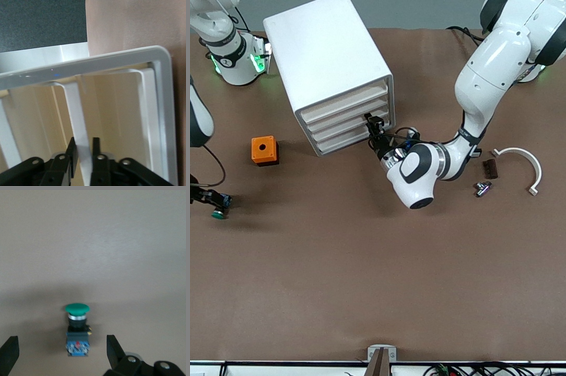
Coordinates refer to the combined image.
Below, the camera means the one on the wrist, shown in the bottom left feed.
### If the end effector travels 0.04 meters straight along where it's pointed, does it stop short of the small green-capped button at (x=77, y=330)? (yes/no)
Yes.

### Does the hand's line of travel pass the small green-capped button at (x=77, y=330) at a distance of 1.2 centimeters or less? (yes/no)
No.

